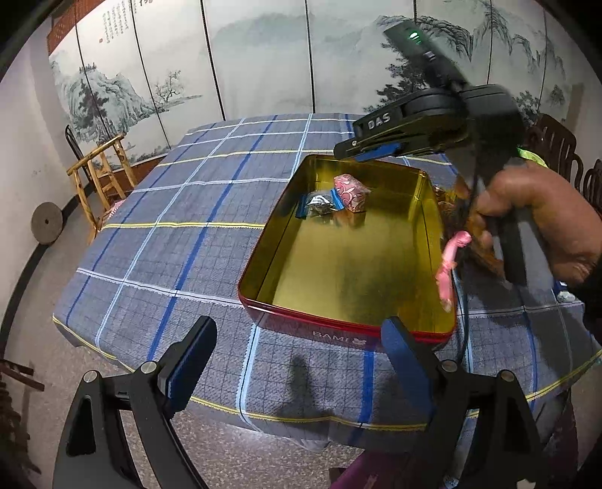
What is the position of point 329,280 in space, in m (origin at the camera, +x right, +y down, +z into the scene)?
(0.030, 0.024, 0.234)

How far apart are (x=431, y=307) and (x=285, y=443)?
2.288 ft

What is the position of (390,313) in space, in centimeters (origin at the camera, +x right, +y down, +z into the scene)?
(8.6, 5.5, 20.3)

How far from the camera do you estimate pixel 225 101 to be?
99.8 centimetres

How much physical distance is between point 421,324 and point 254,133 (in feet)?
1.784

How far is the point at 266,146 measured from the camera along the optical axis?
0.451 metres

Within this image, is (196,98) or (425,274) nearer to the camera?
(425,274)

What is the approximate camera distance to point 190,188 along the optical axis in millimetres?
374

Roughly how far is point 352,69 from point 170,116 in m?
1.078

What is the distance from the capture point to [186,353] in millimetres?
78

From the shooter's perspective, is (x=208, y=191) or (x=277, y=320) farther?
(x=208, y=191)

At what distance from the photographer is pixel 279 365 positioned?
0.599ft

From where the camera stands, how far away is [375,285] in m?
0.225

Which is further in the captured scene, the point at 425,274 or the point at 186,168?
the point at 186,168

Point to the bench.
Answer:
(105,177)

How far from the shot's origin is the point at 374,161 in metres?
0.288

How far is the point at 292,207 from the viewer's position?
29.0 cm

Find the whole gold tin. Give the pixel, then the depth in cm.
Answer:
(350, 263), 24.5 cm

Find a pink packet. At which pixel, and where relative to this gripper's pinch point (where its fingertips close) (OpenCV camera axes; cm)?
[352, 193], offset (6.5, -11.3, 14.5)

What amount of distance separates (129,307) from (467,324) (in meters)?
0.382
